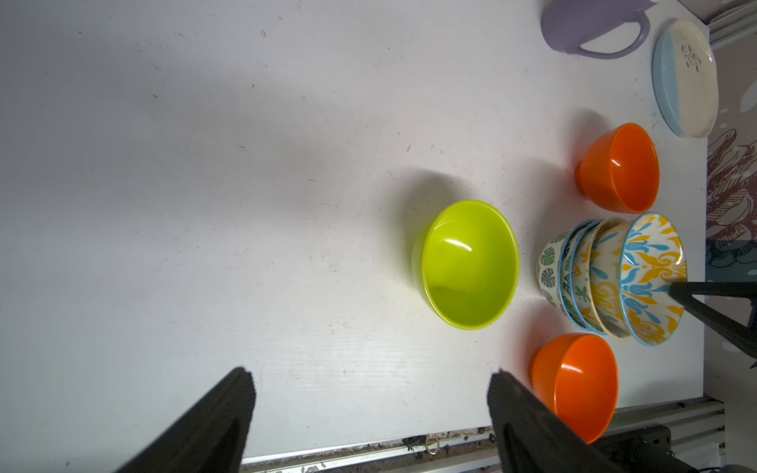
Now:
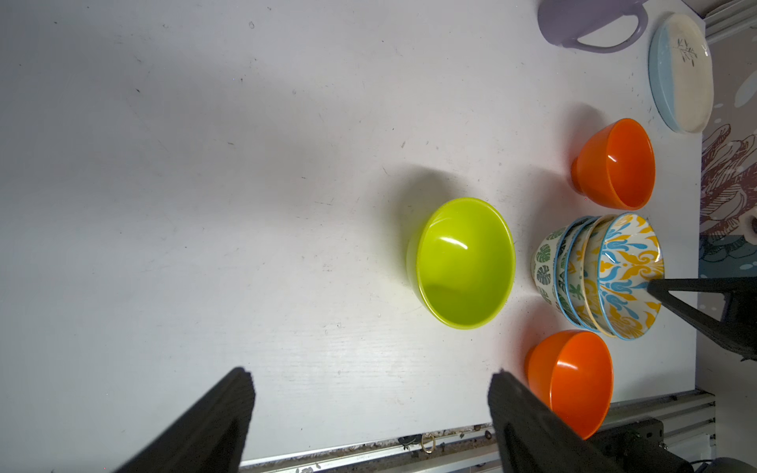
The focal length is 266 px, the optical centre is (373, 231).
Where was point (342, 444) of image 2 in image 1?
[347, 444]
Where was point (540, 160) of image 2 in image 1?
[544, 164]
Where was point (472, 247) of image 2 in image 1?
[476, 249]
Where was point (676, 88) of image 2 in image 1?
[680, 93]
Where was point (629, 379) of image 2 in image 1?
[635, 384]
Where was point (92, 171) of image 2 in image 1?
[110, 173]
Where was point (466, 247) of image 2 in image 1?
[470, 249]
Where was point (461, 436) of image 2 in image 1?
[466, 439]
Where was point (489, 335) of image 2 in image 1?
[494, 337]
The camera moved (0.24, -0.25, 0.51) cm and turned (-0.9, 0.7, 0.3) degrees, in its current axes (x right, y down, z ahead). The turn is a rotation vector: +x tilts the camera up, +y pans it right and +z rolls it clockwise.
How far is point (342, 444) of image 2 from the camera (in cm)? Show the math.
In image 1: (347, 444)
Lens distortion: small, but non-square pixels can throw off triangulation
Depth by eye ≈ 25.2 cm
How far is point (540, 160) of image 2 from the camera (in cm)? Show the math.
In image 1: (544, 164)
Lens distortion: small
Without the rotation = (544, 164) rotated by (0.9, -0.7, -0.3) degrees = (540, 159)
Parallax in y = 159 − 160 = -1 px, too small to triangulate
Depth by eye ≈ 36.0 cm
